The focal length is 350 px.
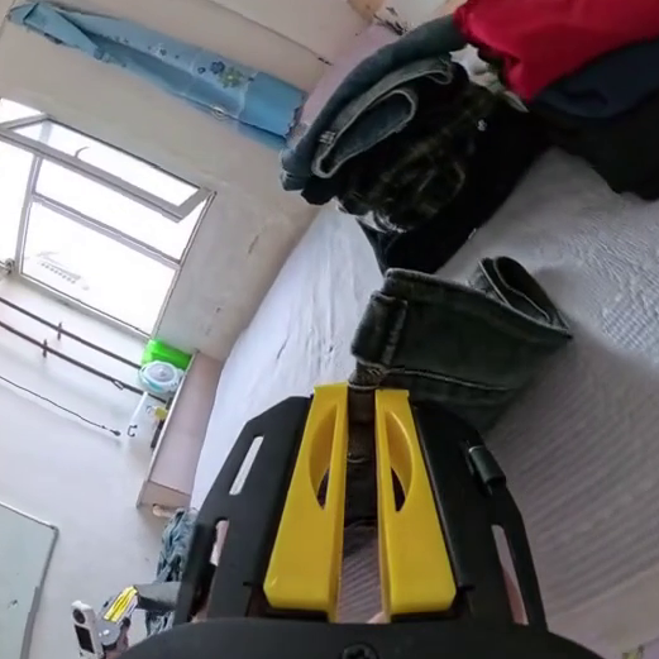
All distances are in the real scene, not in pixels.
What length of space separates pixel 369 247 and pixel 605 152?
2.287 feet

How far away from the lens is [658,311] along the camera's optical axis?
0.20 metres

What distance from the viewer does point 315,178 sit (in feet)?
1.46

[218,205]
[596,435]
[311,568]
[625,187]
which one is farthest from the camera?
[218,205]

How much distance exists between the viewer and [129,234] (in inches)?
96.67

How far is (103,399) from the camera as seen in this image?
7.430ft

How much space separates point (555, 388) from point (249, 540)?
0.29 metres

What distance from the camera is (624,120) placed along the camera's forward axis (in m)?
0.21

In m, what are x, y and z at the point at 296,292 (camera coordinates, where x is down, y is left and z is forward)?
(-0.155, 0.140, 1.492)

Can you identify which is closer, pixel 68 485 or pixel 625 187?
pixel 625 187

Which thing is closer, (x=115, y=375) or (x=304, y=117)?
(x=304, y=117)

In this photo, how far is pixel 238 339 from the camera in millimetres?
2502

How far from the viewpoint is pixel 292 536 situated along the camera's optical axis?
0.211 feet

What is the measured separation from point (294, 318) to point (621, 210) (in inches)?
44.45

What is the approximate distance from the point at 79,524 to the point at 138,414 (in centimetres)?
83.1

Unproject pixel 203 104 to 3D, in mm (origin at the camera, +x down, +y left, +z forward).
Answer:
(-1244, 710, 1714)

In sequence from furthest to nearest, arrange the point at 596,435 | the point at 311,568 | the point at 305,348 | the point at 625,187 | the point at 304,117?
the point at 304,117 > the point at 305,348 > the point at 625,187 > the point at 596,435 > the point at 311,568

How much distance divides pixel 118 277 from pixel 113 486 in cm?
163.9

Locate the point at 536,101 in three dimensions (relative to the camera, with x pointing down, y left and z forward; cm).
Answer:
(-26.4, -21.8, 31.1)

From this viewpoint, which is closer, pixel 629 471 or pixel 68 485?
pixel 629 471

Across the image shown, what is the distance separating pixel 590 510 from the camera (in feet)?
0.61

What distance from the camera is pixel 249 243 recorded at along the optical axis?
7.499ft

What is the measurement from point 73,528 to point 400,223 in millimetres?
2248
